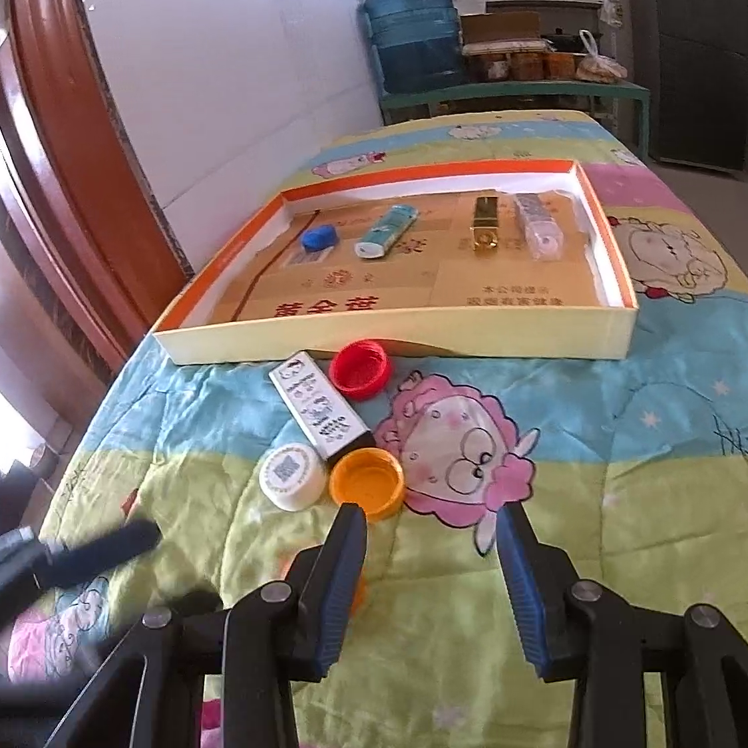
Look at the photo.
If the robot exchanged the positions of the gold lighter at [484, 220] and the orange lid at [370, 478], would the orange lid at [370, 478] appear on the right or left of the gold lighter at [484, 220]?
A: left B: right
B
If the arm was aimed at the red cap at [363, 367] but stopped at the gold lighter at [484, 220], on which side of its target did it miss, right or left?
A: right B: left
A
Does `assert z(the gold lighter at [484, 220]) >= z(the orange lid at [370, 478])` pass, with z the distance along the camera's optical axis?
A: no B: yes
B
